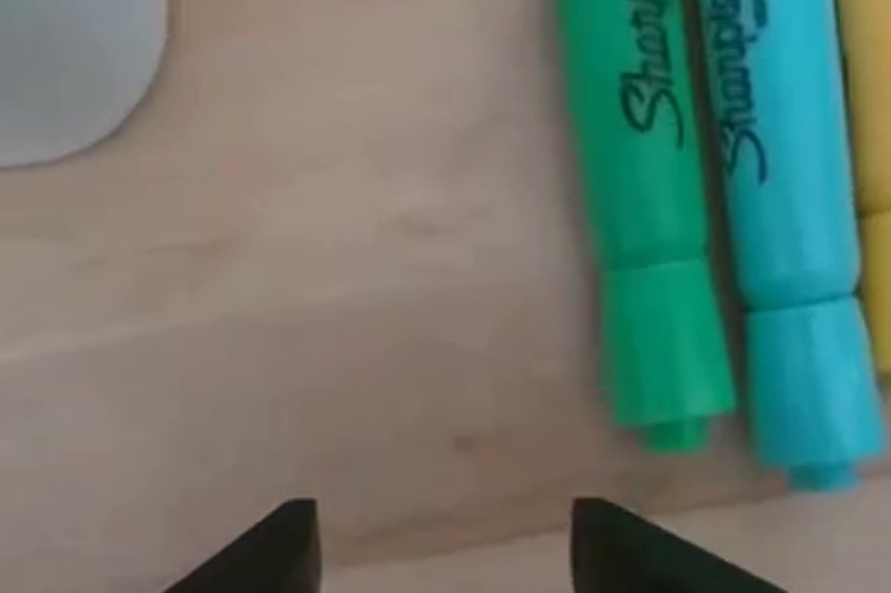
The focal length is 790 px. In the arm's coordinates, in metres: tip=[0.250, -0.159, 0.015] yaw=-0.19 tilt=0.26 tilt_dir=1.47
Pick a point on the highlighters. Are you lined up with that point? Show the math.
Highlighters: pixel (804, 201)
Going straight down, the gripper lands at: (443, 499)
Error right in the picture ≈ 0.054 m
Error up in the picture ≈ 0.048 m
Picture right, in the arm's axes = (cos(yaw), sin(yaw)) = (cos(-0.19), sin(-0.19)) = (0.982, -0.189)
Picture up, in the arm's axes = (-sin(yaw), cos(yaw)) = (0.189, 0.982)
Move = error right · picture right + error up · picture up = 0.054 · (0.982, -0.189) + 0.048 · (0.189, 0.982) = (0.062, 0.037) m
Target = tip + move = (0.250, -0.159) + (0.062, 0.037) = (0.312, -0.122) m
Length of the move = √(0.062² + 0.037²) = 0.072 m
Lined up (within 0.02 m)? 0.072 ≥ 0.02, so no
